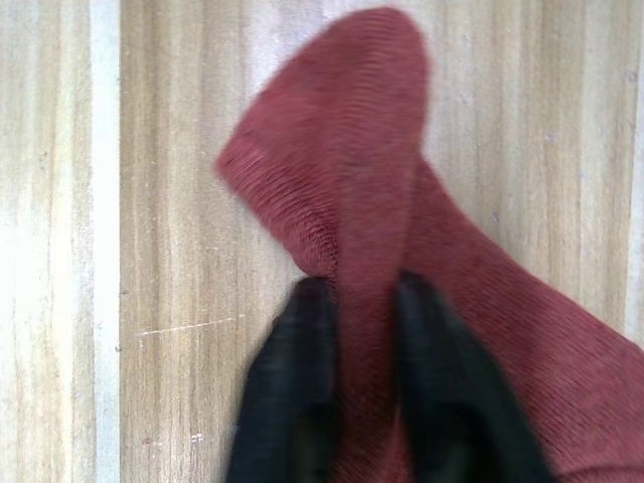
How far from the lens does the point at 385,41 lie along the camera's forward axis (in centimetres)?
9.1

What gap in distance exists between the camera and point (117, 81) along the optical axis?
126mm

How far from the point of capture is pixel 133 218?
13.1 centimetres

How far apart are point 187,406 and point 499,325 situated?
0.105 metres

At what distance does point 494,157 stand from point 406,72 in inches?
2.35

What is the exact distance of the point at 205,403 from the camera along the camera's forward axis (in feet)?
0.444

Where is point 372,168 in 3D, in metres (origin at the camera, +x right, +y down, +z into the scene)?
(0.011, -0.016, 0.089)

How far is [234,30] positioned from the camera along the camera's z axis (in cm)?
12.7

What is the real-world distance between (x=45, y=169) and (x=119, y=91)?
0.036 meters

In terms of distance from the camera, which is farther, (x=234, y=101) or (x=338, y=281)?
(x=234, y=101)

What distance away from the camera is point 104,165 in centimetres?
12.8

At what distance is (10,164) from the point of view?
0.129 metres

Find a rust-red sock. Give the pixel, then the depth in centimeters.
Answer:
(373, 191), 8.9 centimeters

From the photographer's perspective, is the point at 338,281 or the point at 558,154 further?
the point at 558,154

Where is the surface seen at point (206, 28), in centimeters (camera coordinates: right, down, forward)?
(-3.8, -6.8, 12.7)

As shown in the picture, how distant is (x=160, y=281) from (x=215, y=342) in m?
0.028

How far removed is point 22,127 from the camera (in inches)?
5.06
